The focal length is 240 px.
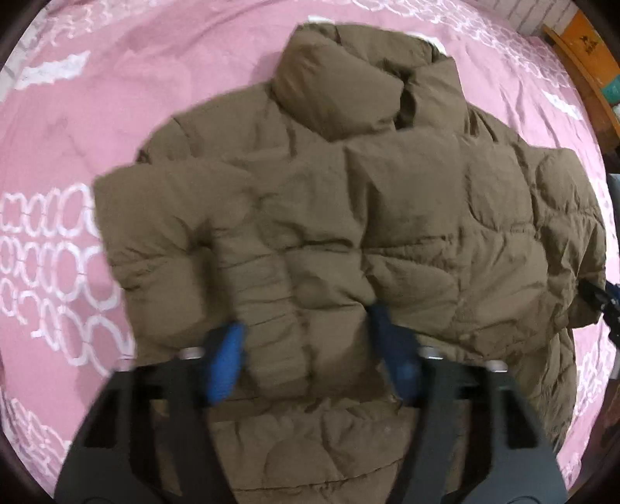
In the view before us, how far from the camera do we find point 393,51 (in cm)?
16.5

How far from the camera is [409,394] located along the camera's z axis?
6.8cm

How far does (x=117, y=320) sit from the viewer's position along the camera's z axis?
16.9cm

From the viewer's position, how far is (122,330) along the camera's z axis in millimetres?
168

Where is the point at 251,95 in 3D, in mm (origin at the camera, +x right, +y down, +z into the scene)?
(-53, -144, 186)

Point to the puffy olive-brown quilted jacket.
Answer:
(349,217)

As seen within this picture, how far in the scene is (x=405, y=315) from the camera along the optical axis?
130mm

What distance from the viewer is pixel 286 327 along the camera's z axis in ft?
0.384

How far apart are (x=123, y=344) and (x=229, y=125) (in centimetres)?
22.7

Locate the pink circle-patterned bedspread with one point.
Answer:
(78,116)

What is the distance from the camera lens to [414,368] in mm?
74

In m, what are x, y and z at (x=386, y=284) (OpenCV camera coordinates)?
(0.043, 0.020, 0.127)

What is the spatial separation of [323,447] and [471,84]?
470 millimetres

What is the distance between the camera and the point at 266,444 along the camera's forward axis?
0.140 metres

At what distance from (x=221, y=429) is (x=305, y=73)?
0.301 m

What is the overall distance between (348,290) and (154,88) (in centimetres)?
32.4

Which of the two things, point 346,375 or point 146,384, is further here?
point 346,375

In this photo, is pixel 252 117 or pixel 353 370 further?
pixel 252 117
